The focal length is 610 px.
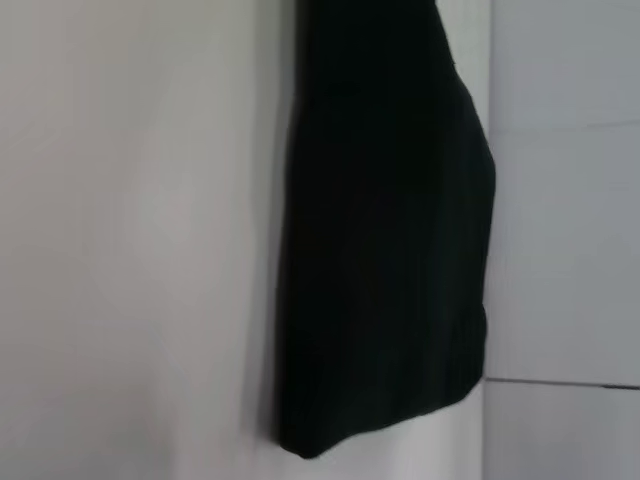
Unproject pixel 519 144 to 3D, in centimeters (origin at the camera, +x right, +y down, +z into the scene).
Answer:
(31.3, -15.1, 93.2)

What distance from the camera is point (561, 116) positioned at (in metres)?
0.92

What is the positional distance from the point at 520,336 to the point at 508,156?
27.6cm

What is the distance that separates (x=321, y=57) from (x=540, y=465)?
67.5 centimetres

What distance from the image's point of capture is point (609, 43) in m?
0.93

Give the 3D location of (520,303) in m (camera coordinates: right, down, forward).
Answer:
(0.288, 0.083, 0.853)

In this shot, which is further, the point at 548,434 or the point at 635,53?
the point at 635,53

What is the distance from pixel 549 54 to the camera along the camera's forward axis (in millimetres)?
963

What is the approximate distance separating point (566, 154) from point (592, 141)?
0.128 feet

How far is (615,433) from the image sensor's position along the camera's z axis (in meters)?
0.76

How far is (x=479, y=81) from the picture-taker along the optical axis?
2.919 ft

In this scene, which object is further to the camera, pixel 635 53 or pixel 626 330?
pixel 635 53

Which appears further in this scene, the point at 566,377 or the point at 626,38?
the point at 626,38

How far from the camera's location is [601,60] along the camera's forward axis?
927mm

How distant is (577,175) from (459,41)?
303mm

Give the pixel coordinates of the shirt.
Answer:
(390, 230)

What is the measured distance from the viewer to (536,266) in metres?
0.86

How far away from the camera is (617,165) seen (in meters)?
0.87
